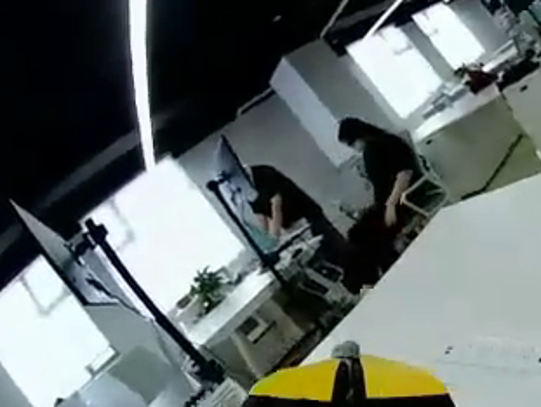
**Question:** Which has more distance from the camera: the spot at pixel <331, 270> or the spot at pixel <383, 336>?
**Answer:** I'd go with the spot at pixel <331, 270>.

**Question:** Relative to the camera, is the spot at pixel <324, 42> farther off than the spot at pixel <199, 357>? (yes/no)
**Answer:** yes

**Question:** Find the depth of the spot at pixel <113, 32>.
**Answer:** 2.56 m or so.

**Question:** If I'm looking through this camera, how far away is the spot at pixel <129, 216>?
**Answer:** About 4.73 m from the camera.

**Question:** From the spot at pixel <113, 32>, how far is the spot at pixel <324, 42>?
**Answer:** Approximately 3.10 m.

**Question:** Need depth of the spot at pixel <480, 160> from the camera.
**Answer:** I'd say 3.08 m.

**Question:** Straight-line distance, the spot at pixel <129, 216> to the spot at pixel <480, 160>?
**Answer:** Around 4.29 m, point to point.

